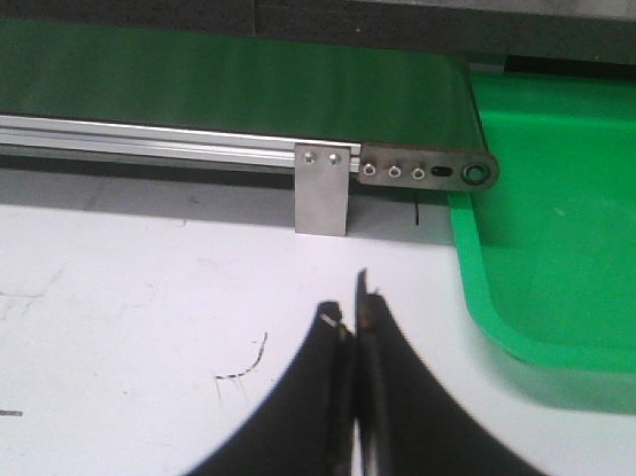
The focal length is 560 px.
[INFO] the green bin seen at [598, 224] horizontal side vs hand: right
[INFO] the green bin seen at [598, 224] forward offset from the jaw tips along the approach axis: 260 millimeters
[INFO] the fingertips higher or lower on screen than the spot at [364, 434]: higher
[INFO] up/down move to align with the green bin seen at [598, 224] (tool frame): 89 millimeters down
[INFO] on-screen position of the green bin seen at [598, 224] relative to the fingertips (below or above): above
